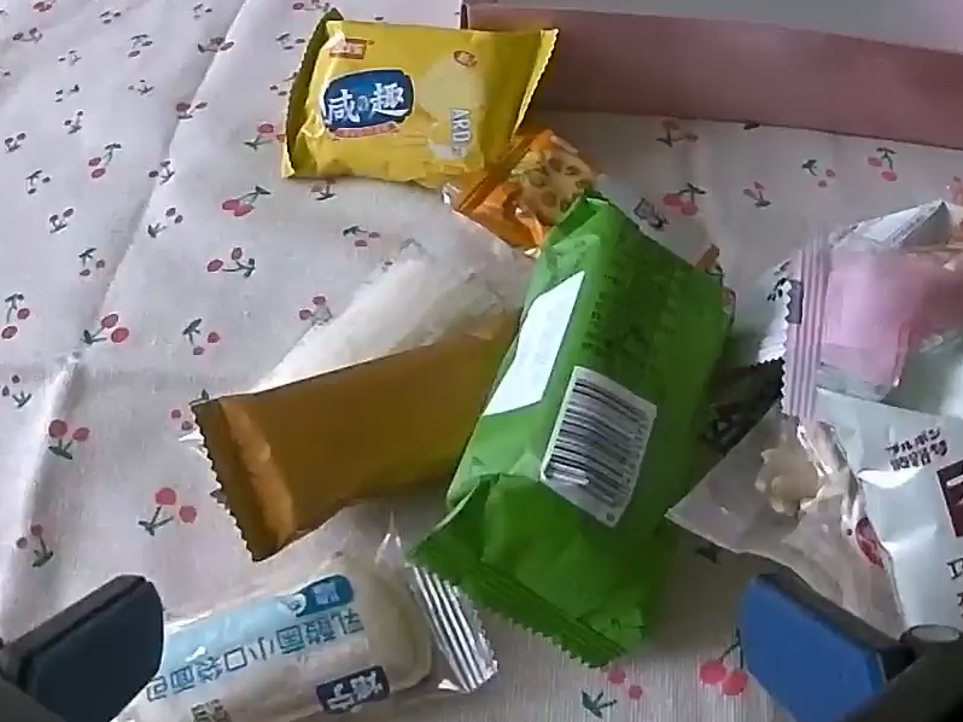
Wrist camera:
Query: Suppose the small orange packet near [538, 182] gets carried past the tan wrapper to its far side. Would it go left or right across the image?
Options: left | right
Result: left
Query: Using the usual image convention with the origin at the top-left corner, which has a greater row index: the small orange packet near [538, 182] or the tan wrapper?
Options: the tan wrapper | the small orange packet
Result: the tan wrapper
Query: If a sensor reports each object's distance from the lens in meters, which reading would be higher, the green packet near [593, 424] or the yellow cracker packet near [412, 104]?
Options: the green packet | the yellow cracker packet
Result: the yellow cracker packet
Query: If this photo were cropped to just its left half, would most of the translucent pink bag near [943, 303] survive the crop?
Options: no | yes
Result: no
